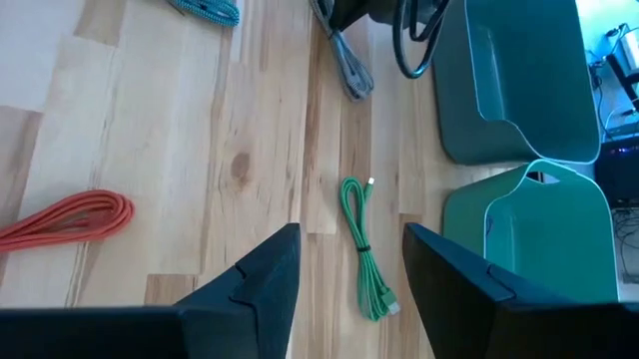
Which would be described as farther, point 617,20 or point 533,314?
point 617,20

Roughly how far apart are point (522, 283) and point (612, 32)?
3848mm

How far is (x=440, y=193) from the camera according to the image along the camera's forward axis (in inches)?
17.43

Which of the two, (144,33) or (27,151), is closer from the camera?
(27,151)

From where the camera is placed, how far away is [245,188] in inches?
12.43

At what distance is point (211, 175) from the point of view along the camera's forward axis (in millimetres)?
302

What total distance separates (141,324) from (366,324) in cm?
36.1

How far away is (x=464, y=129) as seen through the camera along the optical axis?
409mm

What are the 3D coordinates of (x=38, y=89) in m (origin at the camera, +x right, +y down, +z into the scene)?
(-0.224, -0.070, 0.249)

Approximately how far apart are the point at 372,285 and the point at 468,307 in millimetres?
304

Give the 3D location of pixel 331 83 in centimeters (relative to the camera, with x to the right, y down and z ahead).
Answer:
(0.8, -11.4, 38.4)

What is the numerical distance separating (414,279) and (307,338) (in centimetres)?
26.7

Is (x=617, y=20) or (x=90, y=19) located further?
(x=617, y=20)

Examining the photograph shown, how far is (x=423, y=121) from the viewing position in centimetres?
44.8

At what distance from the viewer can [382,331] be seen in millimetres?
366

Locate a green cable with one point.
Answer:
[364,250]

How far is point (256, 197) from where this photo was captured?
0.32m

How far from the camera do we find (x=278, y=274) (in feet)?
0.23
